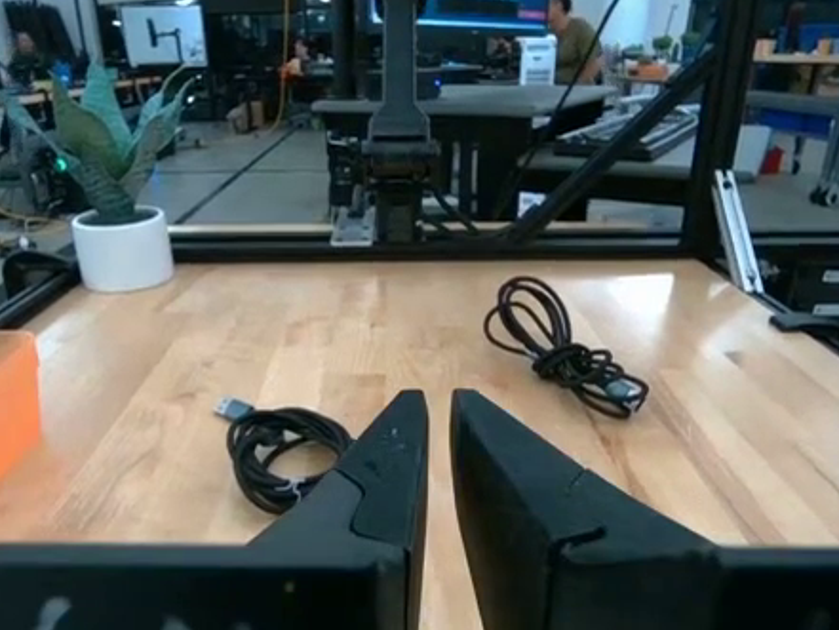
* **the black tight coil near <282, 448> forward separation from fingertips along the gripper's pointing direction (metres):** 0.25
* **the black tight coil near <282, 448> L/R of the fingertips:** left
